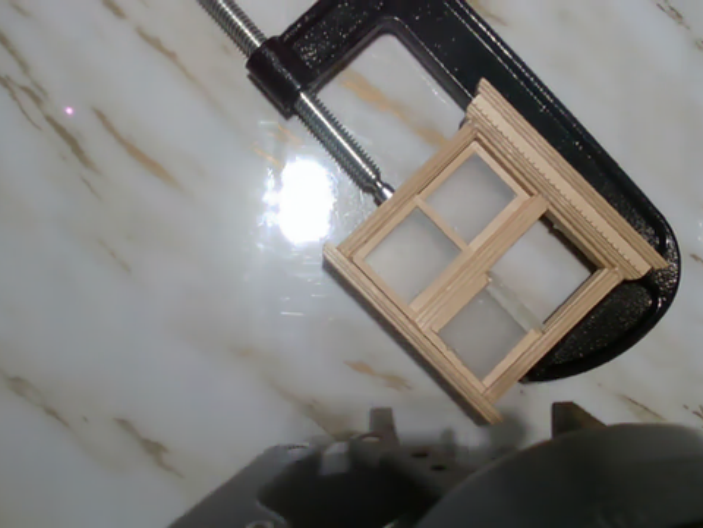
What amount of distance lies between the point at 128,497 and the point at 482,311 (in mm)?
248

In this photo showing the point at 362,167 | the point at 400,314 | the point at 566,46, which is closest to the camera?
the point at 400,314

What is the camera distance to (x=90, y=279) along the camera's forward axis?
0.420m

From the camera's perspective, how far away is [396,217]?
1.345 ft

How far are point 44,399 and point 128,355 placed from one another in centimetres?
5.6

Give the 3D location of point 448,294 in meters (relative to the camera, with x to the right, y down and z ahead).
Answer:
(0.060, 0.018, 0.405)

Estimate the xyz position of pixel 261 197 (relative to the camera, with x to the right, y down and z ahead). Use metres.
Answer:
(-0.058, -0.043, 0.430)

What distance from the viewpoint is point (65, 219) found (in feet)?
1.382

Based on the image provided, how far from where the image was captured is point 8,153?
421 millimetres

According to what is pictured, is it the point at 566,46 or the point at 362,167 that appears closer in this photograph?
the point at 362,167

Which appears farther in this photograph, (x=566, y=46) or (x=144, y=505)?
(x=566, y=46)

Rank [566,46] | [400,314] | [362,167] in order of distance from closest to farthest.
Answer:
[400,314] → [362,167] → [566,46]

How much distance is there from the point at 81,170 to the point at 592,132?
0.335 metres

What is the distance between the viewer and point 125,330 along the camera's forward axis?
16.49 inches

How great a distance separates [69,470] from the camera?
0.412m

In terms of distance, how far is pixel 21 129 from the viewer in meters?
0.423

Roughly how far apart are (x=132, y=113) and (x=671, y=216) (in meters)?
0.361

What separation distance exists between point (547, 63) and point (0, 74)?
1.162ft

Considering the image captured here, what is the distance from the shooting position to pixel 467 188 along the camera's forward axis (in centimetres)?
42.7

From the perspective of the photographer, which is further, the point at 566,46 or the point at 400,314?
the point at 566,46

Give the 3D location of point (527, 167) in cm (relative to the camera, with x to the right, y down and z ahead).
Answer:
(11.0, -6.0, 41.2)

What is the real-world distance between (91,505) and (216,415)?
0.092 m

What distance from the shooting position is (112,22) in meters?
0.431
